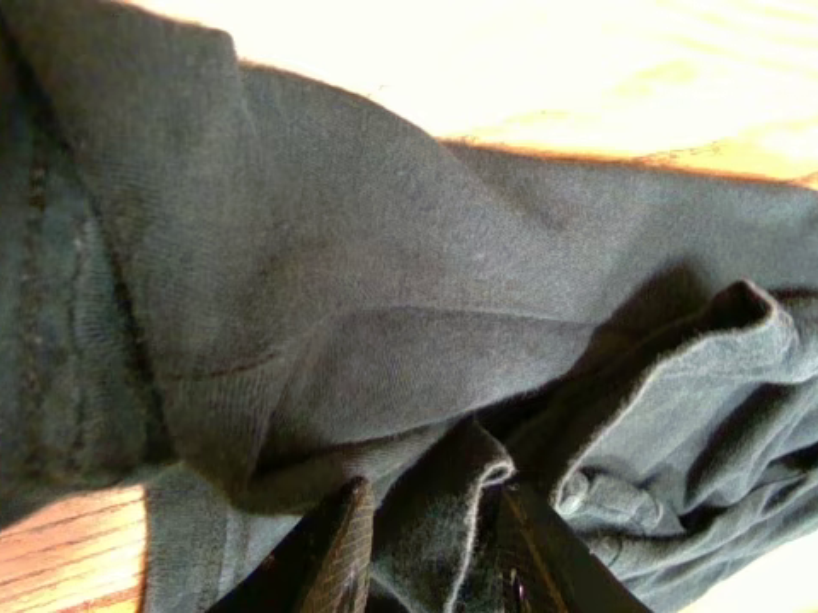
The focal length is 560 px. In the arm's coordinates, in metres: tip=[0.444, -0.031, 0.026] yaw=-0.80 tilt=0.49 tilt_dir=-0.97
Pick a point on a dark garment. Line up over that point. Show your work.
Dark garment: pixel (254, 288)
Spot straight below the gripper: (376, 412)
Gap right in the picture ≈ -0.020 m
Gap up in the picture ≈ 0.033 m
Picture right, in the arm's axes = (cos(yaw), sin(yaw)) = (cos(-0.80), sin(-0.80)) = (0.697, -0.717)
Picture up, in the arm's axes = (-sin(yaw), cos(yaw)) = (0.717, 0.697)
Move = gap right · picture right + gap up · picture up = -0.020 · (0.697, -0.717) + 0.033 · (0.717, 0.697) = (0.010, 0.037) m
New position = tip + move = (0.444, -0.031) + (0.010, 0.037) = (0.454, 0.006) m
Distance to move = √(0.010² + 0.037²) = 0.038 m
Lined up before the move (within 0.02 m)? 0.038 ≥ 0.02, so no
